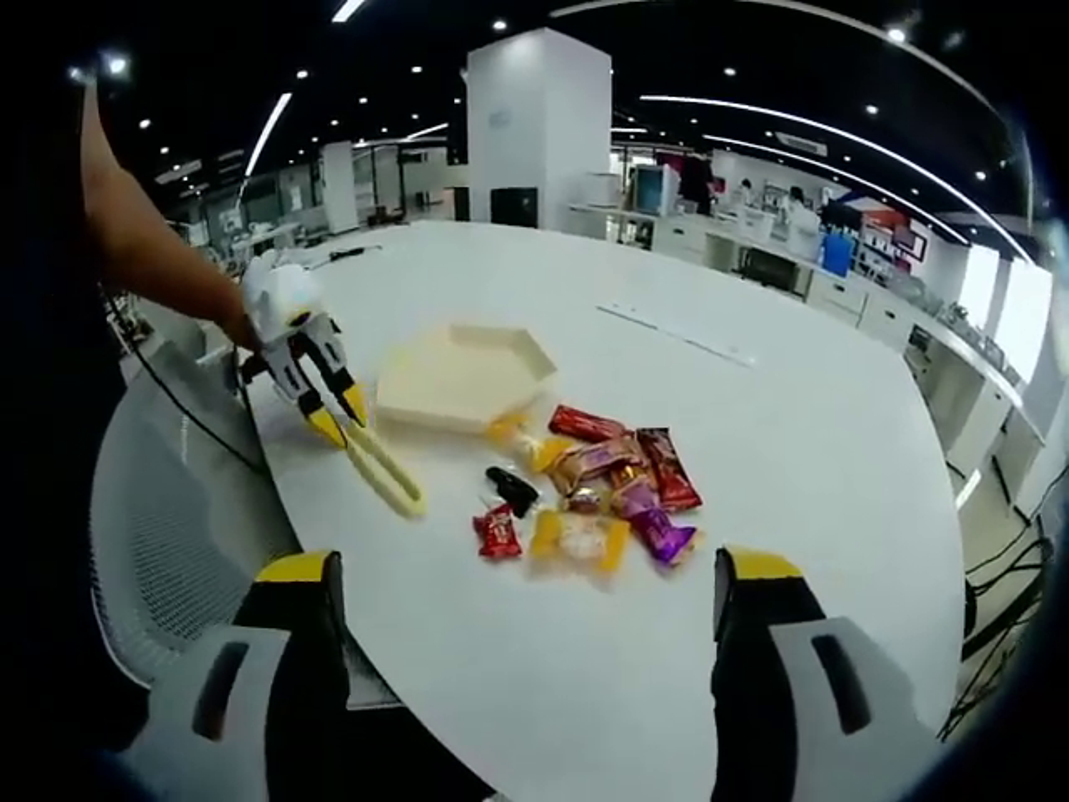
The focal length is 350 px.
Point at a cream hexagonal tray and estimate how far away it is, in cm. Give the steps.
Pixel: (458, 376)
Edges: (382, 371), (543, 384)
Size in the image = √((543 − 382)² + (384 − 371)²) = 162 px
Real size ≈ 19.7 cm
Distance = focal length × real size ÷ size in the image = 350 × 19.7 ÷ 162 = 42.6 cm
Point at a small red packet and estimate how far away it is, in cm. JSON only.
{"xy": [495, 527], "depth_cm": 25.5}
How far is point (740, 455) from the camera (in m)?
0.322
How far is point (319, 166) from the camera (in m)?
4.302
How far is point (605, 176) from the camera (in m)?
2.354
